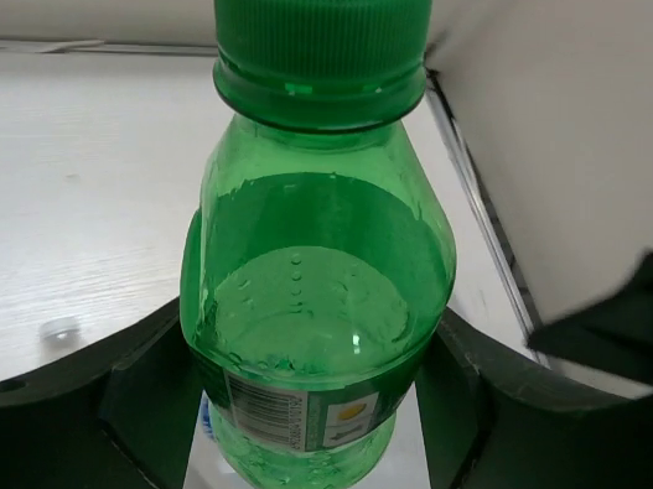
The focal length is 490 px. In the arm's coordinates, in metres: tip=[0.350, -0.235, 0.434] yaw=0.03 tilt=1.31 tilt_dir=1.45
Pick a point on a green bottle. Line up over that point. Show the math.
Green bottle: pixel (319, 259)
Going straight down, the gripper lands at: (310, 299)
Error right in the picture ≈ -0.023 m
Error up in the picture ≈ -0.007 m (as if seen from straight overhead; perspective puts the point's pixel above the landing spot)
Picture right, in the arm's axes = (cos(yaw), sin(yaw)) = (cos(0.03), sin(0.03)) = (1.000, 0.030)
Picture up, in the arm's axes = (-sin(yaw), cos(yaw)) = (-0.030, 1.000)
Move = error right * picture right + error up * picture up = -0.023 * (1.000, 0.030) + (-0.007) * (-0.030, 1.000) = (-0.023, -0.008) m
Goal = tip + move = (0.350, -0.235) + (-0.023, -0.008) = (0.327, -0.243) m
Distance to move = sqrt((-0.023)^2 + (-0.008)^2) = 0.024 m
Lined up to begin with (within 0.02 m)? 0.024 >= 0.02, so no
